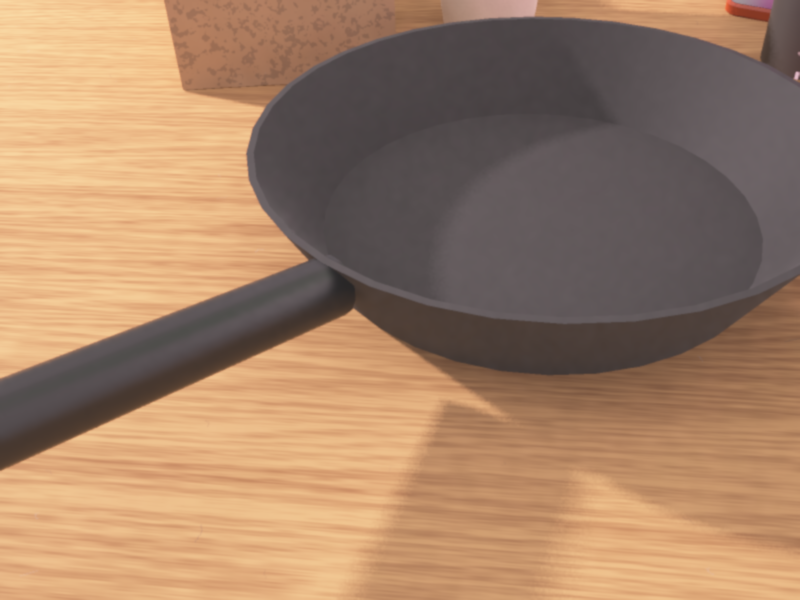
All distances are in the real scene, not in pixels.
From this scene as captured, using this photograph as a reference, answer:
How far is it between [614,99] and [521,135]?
51 millimetres

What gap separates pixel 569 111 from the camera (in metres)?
0.440

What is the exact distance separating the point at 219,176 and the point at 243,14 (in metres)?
0.106

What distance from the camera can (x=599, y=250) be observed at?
0.351 metres

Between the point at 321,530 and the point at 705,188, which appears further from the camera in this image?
the point at 705,188

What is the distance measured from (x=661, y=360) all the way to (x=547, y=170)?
0.420 ft

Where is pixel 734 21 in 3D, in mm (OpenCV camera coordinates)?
(210, -175, 538)

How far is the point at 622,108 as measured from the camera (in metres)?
0.430

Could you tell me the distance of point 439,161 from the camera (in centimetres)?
41.1

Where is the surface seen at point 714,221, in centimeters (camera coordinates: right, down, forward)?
(13.4, -3.3, 36.4)

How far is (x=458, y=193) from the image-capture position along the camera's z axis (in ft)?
1.273

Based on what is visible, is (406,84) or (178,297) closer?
(178,297)

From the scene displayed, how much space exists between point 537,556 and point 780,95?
0.243m

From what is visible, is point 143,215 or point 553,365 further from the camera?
point 143,215

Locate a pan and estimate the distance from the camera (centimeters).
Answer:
(484,213), 37.5 centimeters

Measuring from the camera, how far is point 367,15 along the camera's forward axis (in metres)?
0.468

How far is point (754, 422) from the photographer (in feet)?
0.924

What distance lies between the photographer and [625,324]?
0.257m
